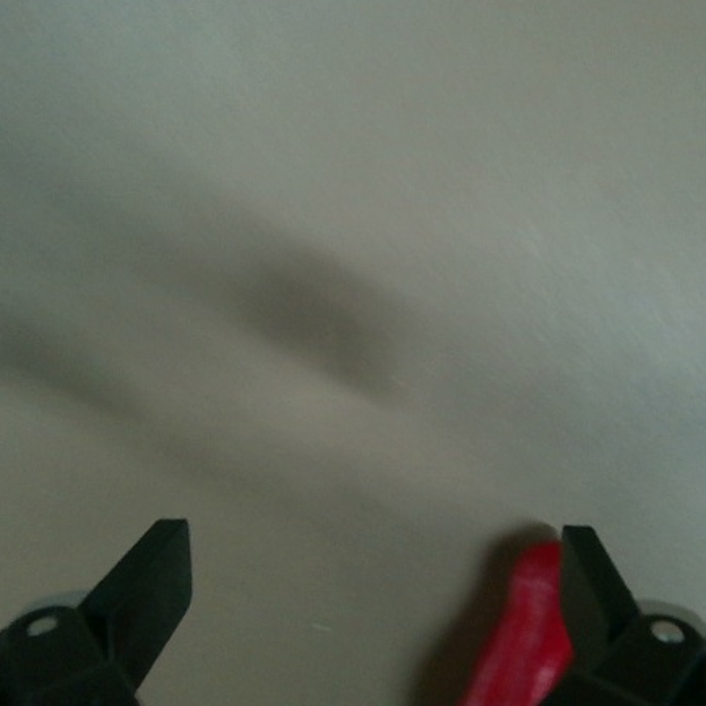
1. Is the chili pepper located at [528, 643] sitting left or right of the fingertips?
right
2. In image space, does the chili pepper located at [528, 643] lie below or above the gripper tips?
below
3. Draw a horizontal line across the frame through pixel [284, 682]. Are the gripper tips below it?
no
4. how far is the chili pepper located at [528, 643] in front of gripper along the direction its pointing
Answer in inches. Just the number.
2.6
